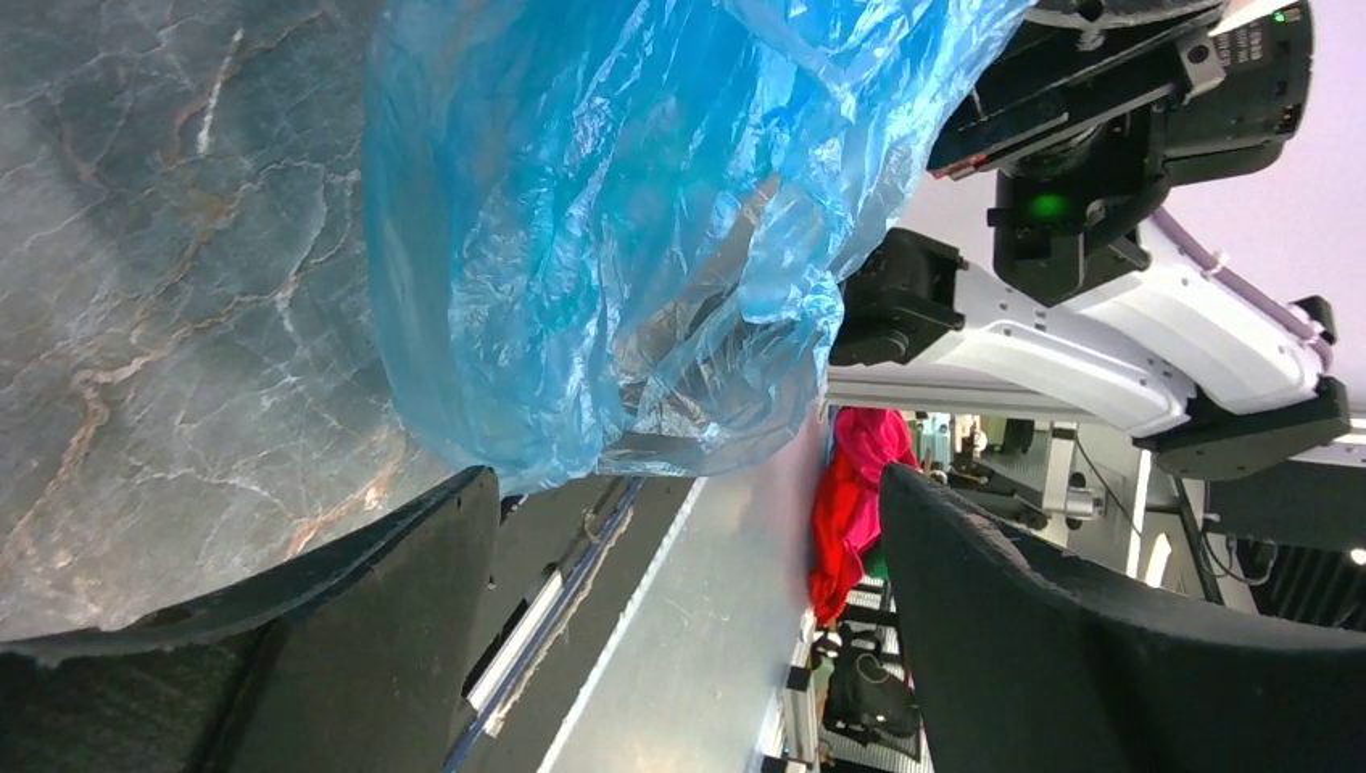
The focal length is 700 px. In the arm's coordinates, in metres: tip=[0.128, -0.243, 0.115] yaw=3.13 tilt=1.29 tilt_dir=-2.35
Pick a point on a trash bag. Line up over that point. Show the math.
Trash bag: at (646, 157)
Where the gripper would land: (312, 440)
Error right in the picture ≈ -0.009 m (as if seen from straight overhead; perspective puts the point's pixel right of the landing spot)
Error up in the picture ≈ 0.065 m
Picture right, in the arm's axes = (cos(yaw), sin(yaw)) = (cos(3.13), sin(3.13)) = (-1.000, 0.012)
Picture up, in the arm's axes = (-sin(yaw), cos(yaw)) = (-0.012, -1.000)
Move = error right · picture right + error up · picture up = -0.009 · (-1.000, 0.012) + 0.065 · (-0.012, -1.000) = (0.008, -0.065) m
New position = tip + move = (0.128, -0.243) + (0.008, -0.065) = (0.136, -0.308) m
Distance to move = √(0.008² + (-0.065)²) = 0.065 m
Lined up before moving (within 0.02 m)? 0.065 ≥ 0.02, so no
